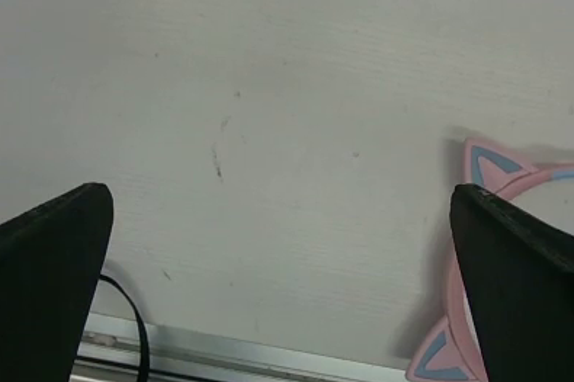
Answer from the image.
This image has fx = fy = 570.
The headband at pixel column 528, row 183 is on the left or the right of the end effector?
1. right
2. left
1.
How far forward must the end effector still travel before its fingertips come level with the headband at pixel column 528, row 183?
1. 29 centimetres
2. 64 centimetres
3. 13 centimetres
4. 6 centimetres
3.
